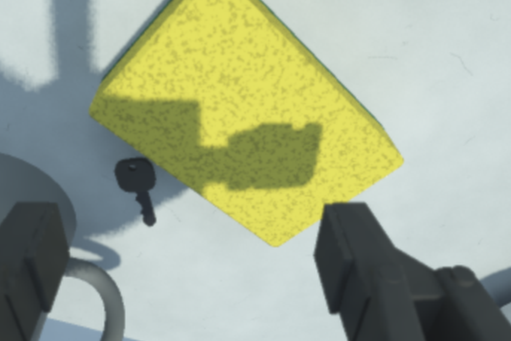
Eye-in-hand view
Q1. How far away from the fingertips is the sponge?
A. 58 millimeters B. 27 millimeters
A1. A

Q2. Tell me which way, left or right, the TCP should go for the key.
A. right B. left
A2. B

Q3. Depth estimate for the key, please.
A. 436 millimeters B. 215 millimeters
A3. B

Q4. How far from the tips of my gripper is the spot at pixel (204, 142)?
A. 32 millimeters B. 56 millimeters
A4. B

Q5. Tell me how far the end effector's fingertips are from the spot at pixel (322, 20).
A. 50 millimeters B. 103 millimeters
A5. B

